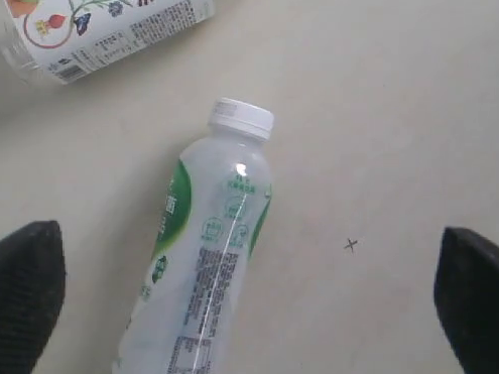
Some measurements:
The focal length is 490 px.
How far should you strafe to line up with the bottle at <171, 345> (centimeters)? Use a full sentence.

The left/right gap between the gripper fingers and the bottle at <171, 345> measures 4.5cm to the left.

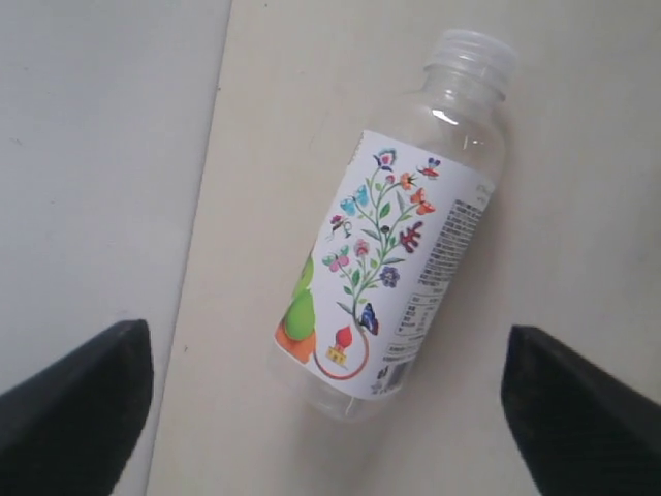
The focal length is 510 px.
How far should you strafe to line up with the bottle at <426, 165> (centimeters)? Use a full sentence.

The left/right gap between the gripper fingers and the bottle at <426, 165> measures 3.9cm to the right.

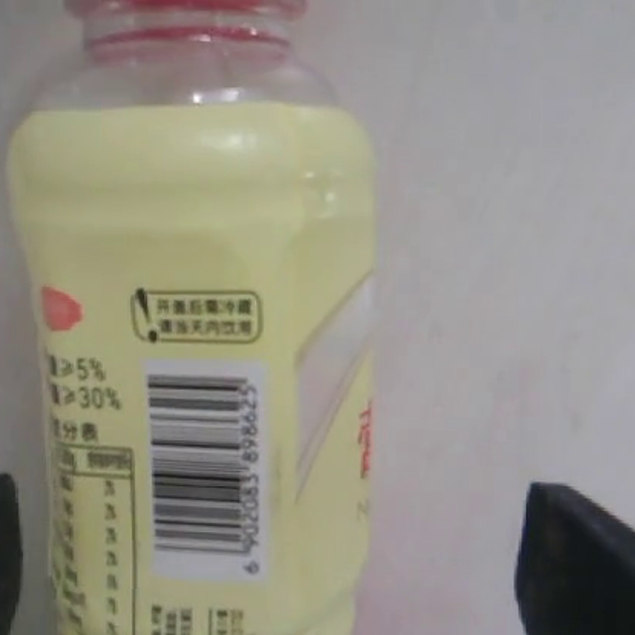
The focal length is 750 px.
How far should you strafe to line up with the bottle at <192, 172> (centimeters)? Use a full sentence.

The left/right gap between the gripper fingers and the bottle at <192, 172> measures 1.2cm to the left.

